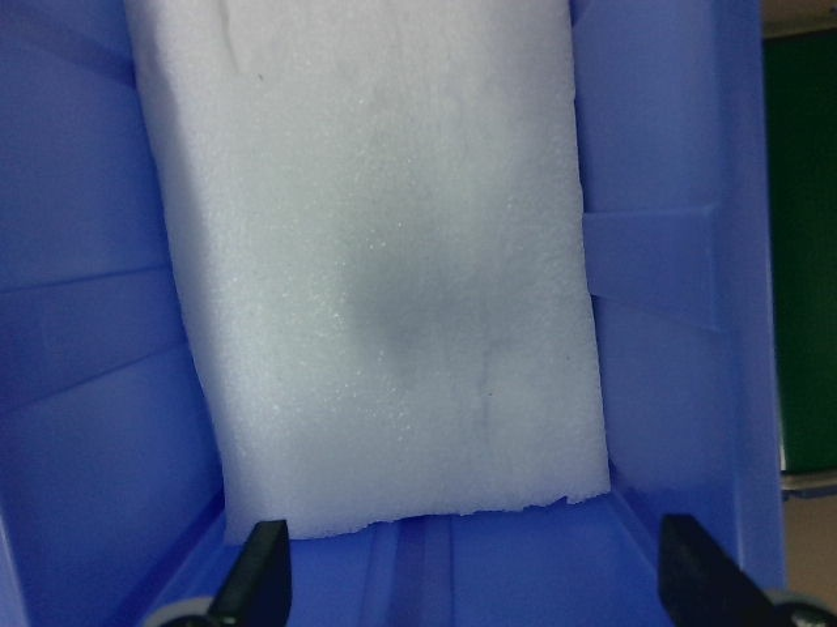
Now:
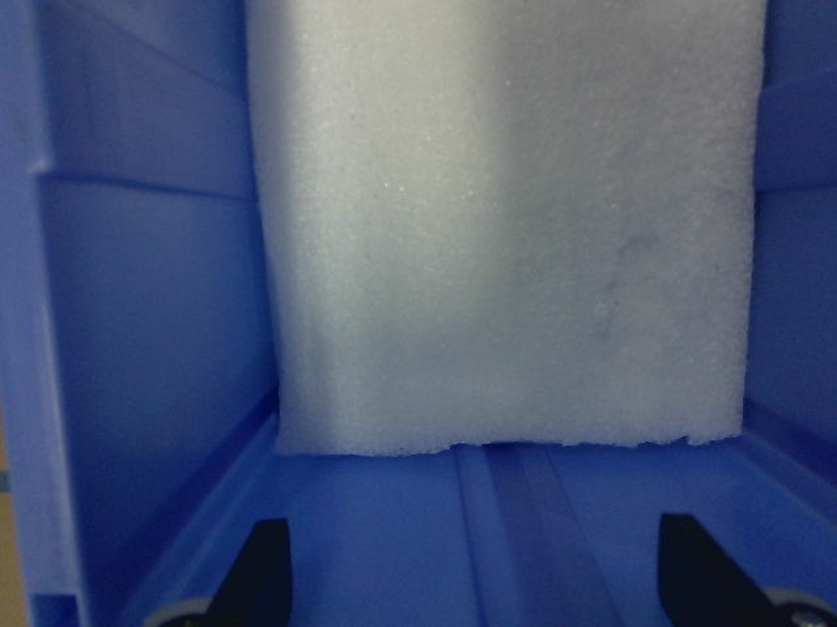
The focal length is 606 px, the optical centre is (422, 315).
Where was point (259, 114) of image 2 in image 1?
[181, 277]
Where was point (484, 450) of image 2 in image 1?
[397, 525]
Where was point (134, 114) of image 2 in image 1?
[59, 343]
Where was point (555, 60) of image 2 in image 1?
[411, 209]
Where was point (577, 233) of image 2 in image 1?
[448, 343]
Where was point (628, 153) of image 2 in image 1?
[481, 275]
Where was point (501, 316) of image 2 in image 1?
[395, 416]
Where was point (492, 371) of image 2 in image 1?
[394, 461]
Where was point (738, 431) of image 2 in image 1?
[608, 489]
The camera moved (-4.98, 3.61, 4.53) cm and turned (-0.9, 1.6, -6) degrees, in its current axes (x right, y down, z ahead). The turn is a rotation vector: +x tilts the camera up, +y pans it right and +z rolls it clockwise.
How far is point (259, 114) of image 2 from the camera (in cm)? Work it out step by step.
In image 1: (181, 277)
Lens distortion: small
With the camera's turn undone = (181, 277) rotated by (0.9, -1.6, 6) degrees = (167, 241)
Shift in y = 241 - 114 = 127 px
Pixels from centre = 241 - 315 = -74 px
Depth = (focal length * move down - pixels from centre * move ahead) / shift = (606 * 3.61 - (-74) * 4.53) / 127 = (2187.66 - (-335.22)) / 127 = 2522.88 / 127 = 19.9 cm
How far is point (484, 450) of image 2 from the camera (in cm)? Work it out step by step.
In image 1: (397, 525)
Lens distortion: small
With the camera's turn undone = (397, 525) rotated by (0.9, -1.6, 6) degrees = (359, 510)
Shift in x = 359 - 484 = -125 px
Pixels from centre = 359 - 422 = -63 px
Depth = (focal length * move right - pixels from centre * move ahead) / shift = (606 * (-4.98) - (-63) * 4.53) / (-125) = (-3017.88 - (-285.39)) / (-125) = -2732.49 / (-125) = 21.9 cm
